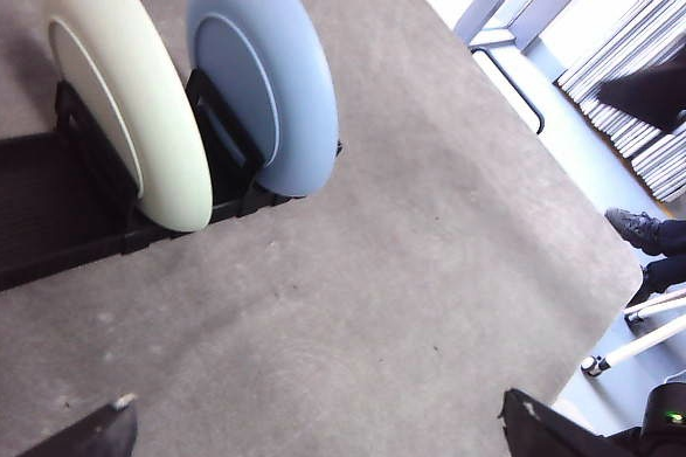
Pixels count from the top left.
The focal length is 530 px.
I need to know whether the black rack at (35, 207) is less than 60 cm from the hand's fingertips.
yes
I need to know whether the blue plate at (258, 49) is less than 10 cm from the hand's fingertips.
no
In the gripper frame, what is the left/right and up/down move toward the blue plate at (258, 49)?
4.4 cm to the left, 9.3 cm up
